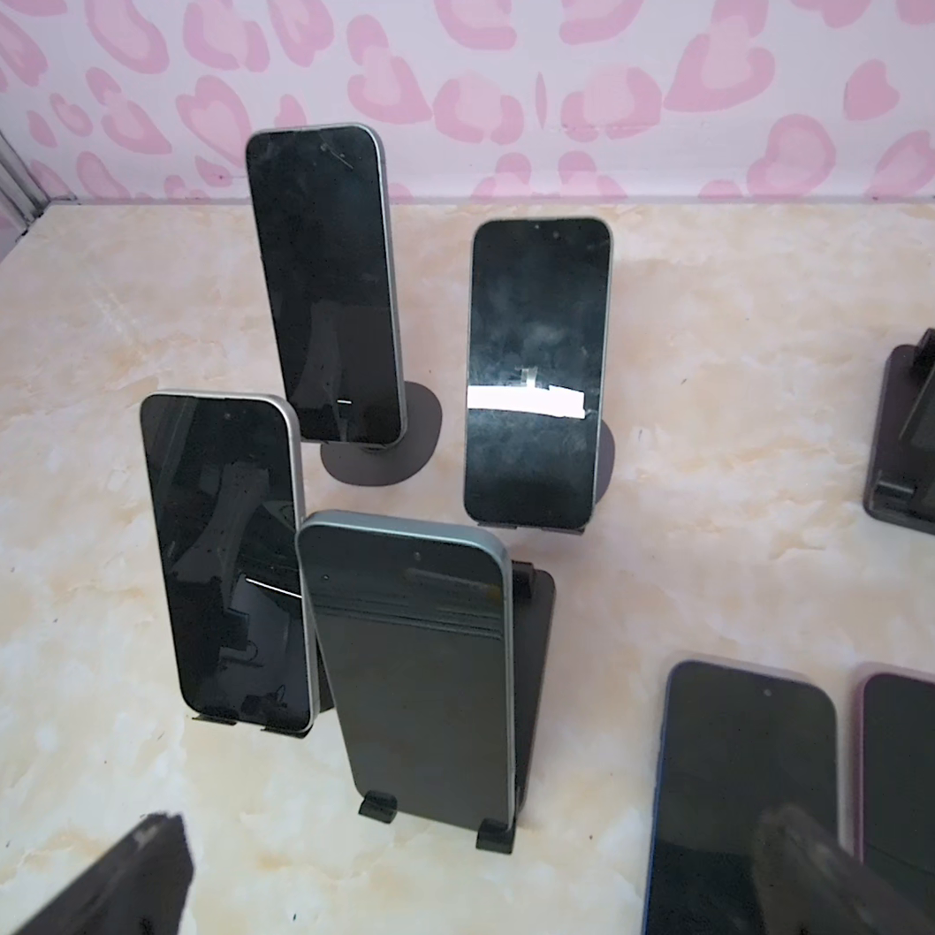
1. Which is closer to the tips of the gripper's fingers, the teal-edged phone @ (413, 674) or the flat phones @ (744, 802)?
the teal-edged phone
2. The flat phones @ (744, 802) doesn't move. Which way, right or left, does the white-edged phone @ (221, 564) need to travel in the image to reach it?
right
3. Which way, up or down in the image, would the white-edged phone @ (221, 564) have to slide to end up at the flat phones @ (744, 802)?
down
